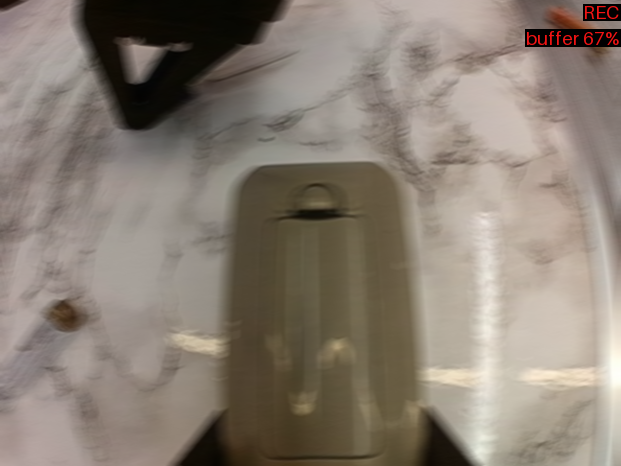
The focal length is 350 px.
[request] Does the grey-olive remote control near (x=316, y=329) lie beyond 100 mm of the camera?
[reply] no
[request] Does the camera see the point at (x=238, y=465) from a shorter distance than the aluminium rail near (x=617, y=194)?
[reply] yes
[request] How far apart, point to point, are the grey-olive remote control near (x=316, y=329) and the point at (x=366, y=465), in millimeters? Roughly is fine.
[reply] about 32 mm
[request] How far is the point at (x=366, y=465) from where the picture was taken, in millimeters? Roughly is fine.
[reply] about 62 mm
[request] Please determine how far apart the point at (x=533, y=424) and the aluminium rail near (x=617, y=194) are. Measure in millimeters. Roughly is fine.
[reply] about 102 mm
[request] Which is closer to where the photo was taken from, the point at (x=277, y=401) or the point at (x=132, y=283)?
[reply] the point at (x=277, y=401)
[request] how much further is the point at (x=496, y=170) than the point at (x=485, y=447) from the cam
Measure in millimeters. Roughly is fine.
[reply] about 39 mm
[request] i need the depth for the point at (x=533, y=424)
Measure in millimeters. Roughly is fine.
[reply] about 85 mm
